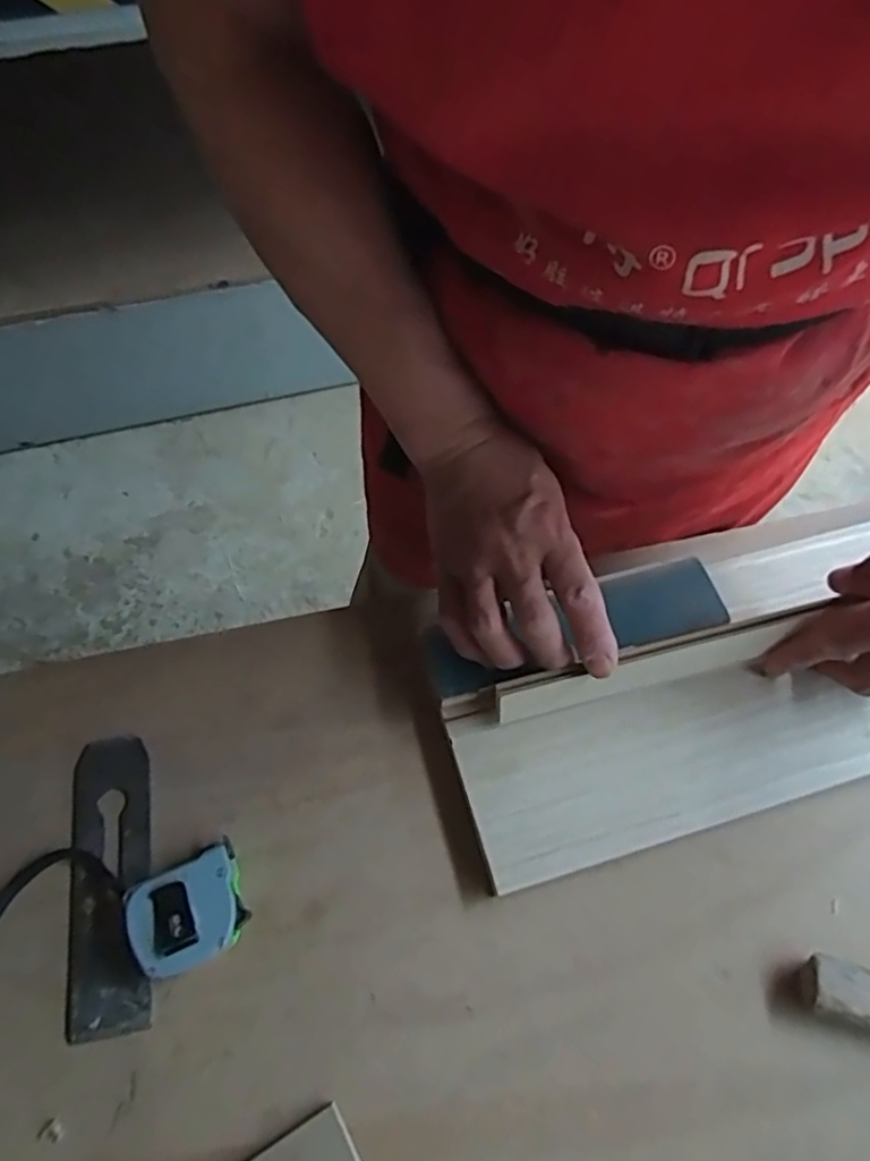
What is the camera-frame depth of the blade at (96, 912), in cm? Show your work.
Opposite edges: (108, 738), (108, 1037)
True size parallel to the image plane ≈ 17.9 cm
Apparent size = 1037 - 738 = 299 px
Focal length ≈ 690 px
Distance from the camera = focal length · true size / apparent size = 690 · 17.9 / 299 = 41.3 cm
